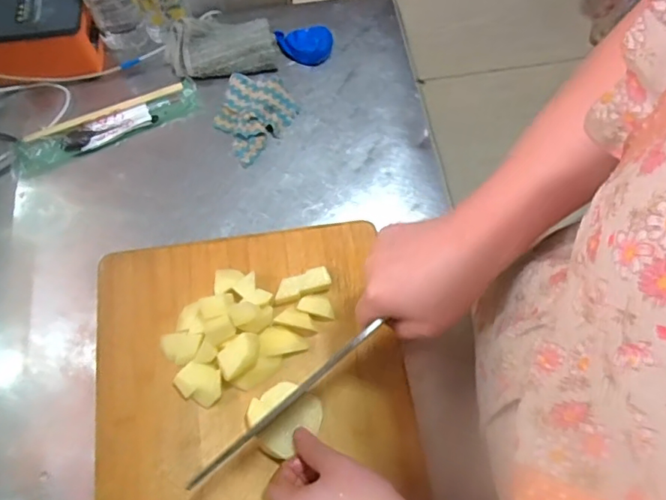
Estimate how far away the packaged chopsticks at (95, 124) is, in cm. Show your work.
Edges: (14, 162), (196, 90)
Physical span ~ 23.3 cm
Apparent span = sqrt((196 - 14)**2 + (162 - 90)**2) = 196 px
Focal length ~ 540 px
Distance from the camera = focal length * physical span / apparent span = 540 * 23.3 / 196 = 64.2 cm
